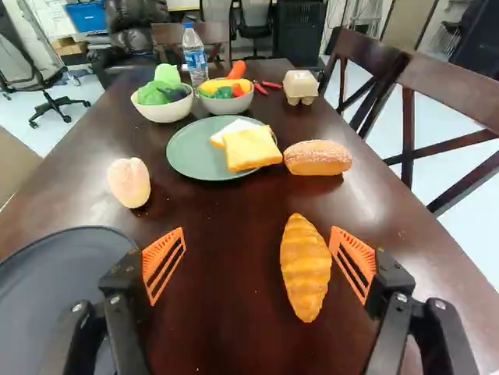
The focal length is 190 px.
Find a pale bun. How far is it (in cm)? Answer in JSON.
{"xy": [128, 182], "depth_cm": 31.1}
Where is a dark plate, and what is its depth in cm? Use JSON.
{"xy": [55, 274], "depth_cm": 25.3}
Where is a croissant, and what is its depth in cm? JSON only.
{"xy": [306, 265], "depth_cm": 22.2}
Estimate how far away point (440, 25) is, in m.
3.441
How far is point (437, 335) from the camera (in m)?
0.090
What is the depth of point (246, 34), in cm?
282.3
